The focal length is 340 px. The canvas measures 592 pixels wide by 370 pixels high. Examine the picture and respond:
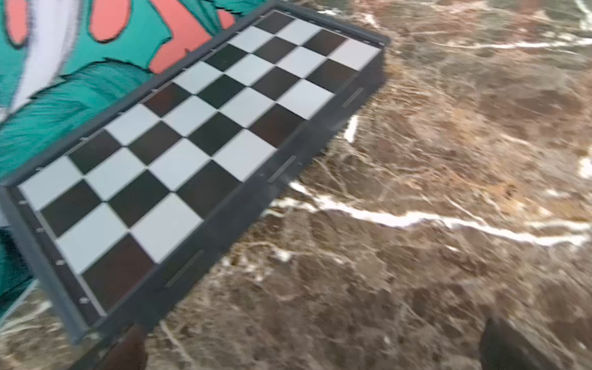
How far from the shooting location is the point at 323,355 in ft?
0.571

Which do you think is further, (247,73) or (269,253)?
(247,73)

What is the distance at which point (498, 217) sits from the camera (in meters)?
0.197

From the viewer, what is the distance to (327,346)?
0.176 meters

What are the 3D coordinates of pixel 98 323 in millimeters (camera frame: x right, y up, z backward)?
(-85, -55, -161)

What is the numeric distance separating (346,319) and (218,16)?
0.312m

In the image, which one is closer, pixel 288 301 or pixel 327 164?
pixel 288 301

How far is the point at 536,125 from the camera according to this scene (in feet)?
0.747

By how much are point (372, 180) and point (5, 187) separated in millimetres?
222

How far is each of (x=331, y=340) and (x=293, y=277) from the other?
3.6 centimetres

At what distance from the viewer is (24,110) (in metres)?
0.226

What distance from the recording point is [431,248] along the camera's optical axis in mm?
193

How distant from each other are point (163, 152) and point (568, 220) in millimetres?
236

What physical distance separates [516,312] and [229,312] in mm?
143

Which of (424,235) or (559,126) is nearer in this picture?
(424,235)

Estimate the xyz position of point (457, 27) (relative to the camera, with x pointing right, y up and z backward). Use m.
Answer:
(0.150, 0.137, -0.300)

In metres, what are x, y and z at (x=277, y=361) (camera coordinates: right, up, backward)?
(-0.008, -0.078, -0.176)

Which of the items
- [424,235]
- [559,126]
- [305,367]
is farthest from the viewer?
[559,126]

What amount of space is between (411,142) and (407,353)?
0.125 meters

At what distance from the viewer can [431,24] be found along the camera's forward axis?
12.14 inches

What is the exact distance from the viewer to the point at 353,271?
0.194 m

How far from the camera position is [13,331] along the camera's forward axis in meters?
0.204

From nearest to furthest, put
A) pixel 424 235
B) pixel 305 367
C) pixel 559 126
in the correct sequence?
1. pixel 305 367
2. pixel 424 235
3. pixel 559 126
